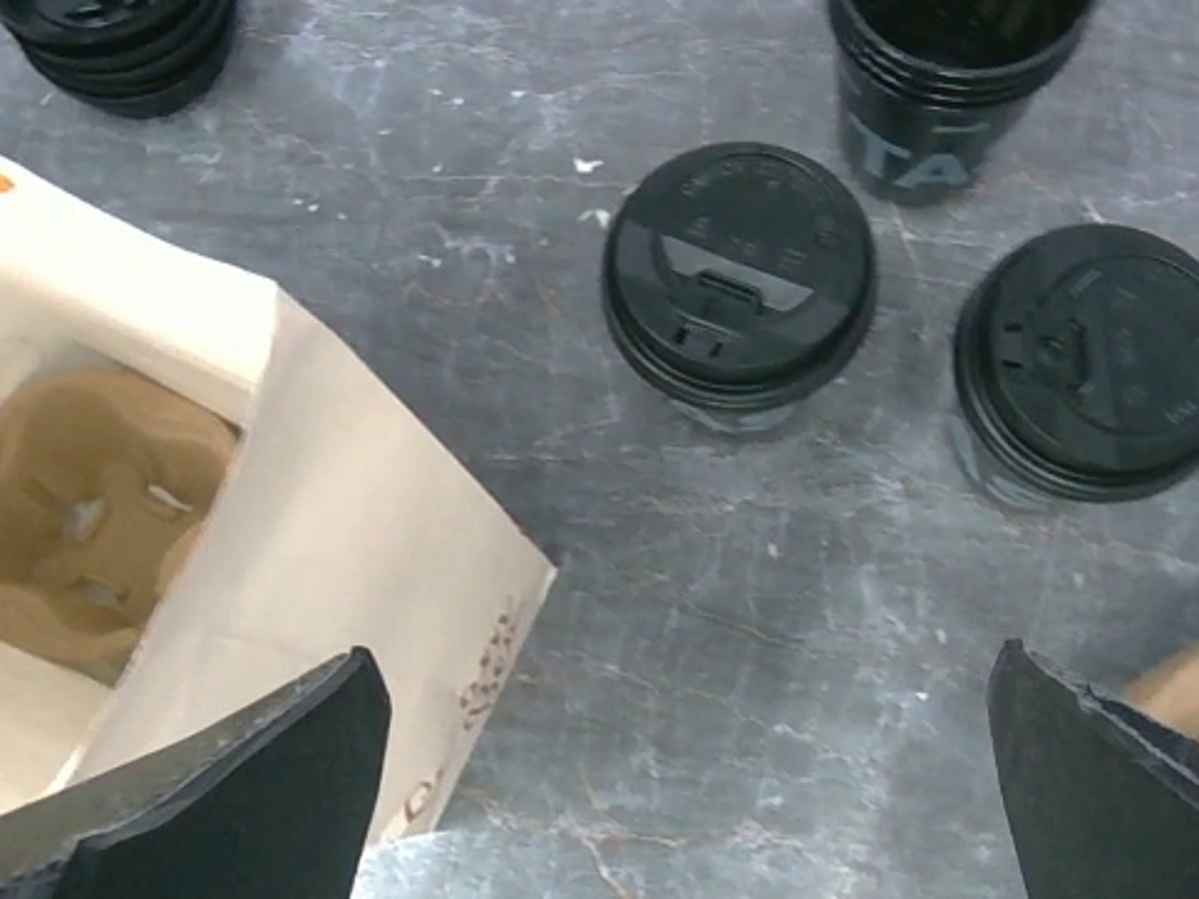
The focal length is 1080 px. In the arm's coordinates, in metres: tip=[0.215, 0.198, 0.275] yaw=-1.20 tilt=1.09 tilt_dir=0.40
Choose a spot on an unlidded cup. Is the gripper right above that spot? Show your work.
Unlidded cup: at (961, 23)
Going straight down, the gripper lands at: (731, 741)
Error right in the image ≈ 0.090 m
Error up in the image ≈ 0.263 m
Image right, in the arm's axes = (cos(yaw), sin(yaw)) = (cos(-1.20), sin(-1.20)) = (0.362, -0.932)
Image up, in the arm's axes = (-sin(yaw), cos(yaw)) = (0.932, 0.362)
Move = error right × image right + error up × image up = 0.090 × (0.362, -0.932) + 0.263 × (0.932, 0.362) = (0.278, 0.011) m
Goal = tip + move = (0.215, 0.198) + (0.278, 0.011) = (0.493, 0.209) m
Distance to move = √(0.278² + 0.011²) = 0.278 m
Lined up (within 0.02 m)? 0.278 ≥ 0.02, so no
